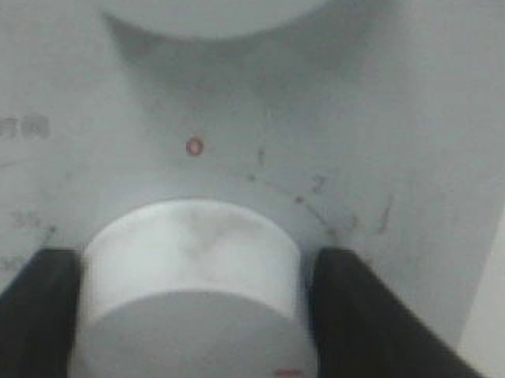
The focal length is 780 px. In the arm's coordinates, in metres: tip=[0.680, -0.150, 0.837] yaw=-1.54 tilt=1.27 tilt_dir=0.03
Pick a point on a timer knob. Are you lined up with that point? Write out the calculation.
Timer knob: at (191, 355)
Going straight down, the gripper lands at: (192, 304)
Error right in the picture ~ 0.000 m
Error up in the picture ~ -0.011 m
Picture right, in the arm's axes = (cos(yaw), sin(yaw)) = (cos(-1.54), sin(-1.54)) = (0.031, -1.000)
Picture up, in the arm's axes = (-sin(yaw), cos(yaw)) = (1.000, 0.031)
Move = error right * picture right + error up * picture up = 0.000 * (0.031, -1.000) + (-0.011) * (1.000, 0.031) = (-0.011, 0.000) m
Target = tip + move = (0.680, -0.150) + (-0.011, 0.000) = (0.669, -0.150) m
Distance to move = sqrt((-0.011)**2 + 0.000**2) = 0.011 m
Lined up (within 0.02 m)? 0.011 < 0.02, so yes
